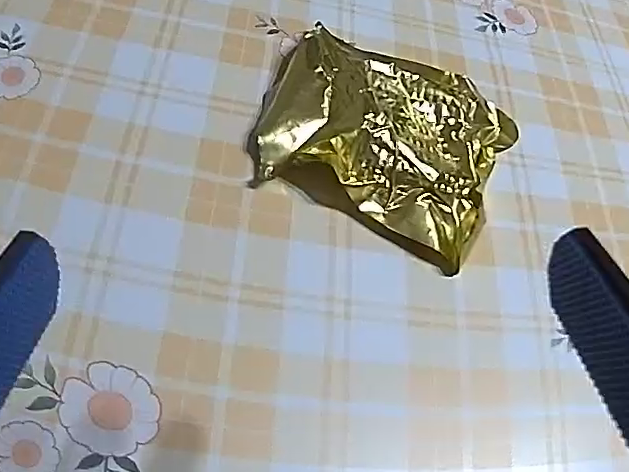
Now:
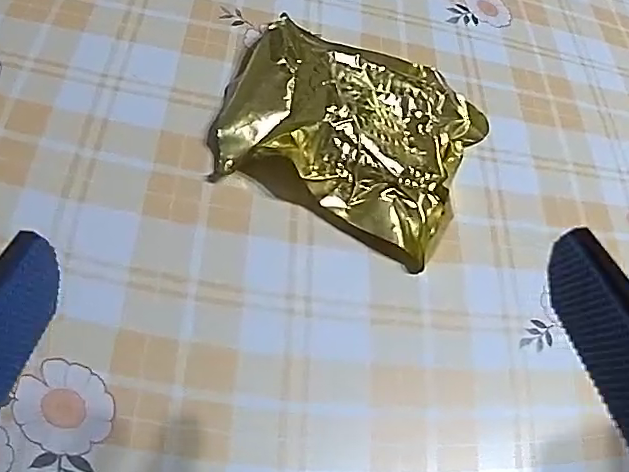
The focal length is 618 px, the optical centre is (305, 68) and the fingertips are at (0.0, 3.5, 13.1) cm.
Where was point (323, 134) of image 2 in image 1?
[361, 141]
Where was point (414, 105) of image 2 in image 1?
[447, 112]
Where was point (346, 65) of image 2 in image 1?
[381, 73]
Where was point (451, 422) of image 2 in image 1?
[485, 421]
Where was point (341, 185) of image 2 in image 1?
[379, 190]
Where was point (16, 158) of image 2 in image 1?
[57, 165]
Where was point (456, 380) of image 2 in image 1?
[490, 380]
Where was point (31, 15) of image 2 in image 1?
[68, 23]
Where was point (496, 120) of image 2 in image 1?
[525, 126]
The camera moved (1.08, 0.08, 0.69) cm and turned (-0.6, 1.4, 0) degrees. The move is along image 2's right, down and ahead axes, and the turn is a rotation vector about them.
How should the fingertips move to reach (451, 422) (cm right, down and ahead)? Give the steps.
Match in image 1: (485, 421)
Lens distortion: too large to triangulate
Depth ≈ 22.7 cm
Right of the camera ≈ 6.2 cm
Down from the camera ≈ 15.1 cm
Offset = (right, down, depth) - fingertips = (6.2, 15.1, 22.7) - (0.0, 3.5, 13.1) = (6.2, 11.6, 9.6) cm
Between the fingers? no
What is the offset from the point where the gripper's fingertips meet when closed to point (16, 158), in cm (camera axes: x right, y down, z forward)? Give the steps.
Match in image 1: (57, 165)
Lens distortion: too large to triangulate
Depth ≈ 26.3 cm
Right of the camera ≈ -13.5 cm
Down from the camera ≈ 4.2 cm
Offset = (right, down, depth) - fingertips = (-13.5, 4.2, 26.3) - (0.0, 3.5, 13.1) = (-13.5, 0.7, 13.2) cm
Between the fingers? no
